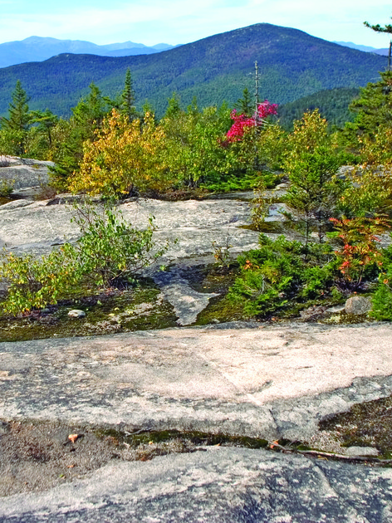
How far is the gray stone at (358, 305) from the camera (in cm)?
841.4
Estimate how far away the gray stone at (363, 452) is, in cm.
472.7
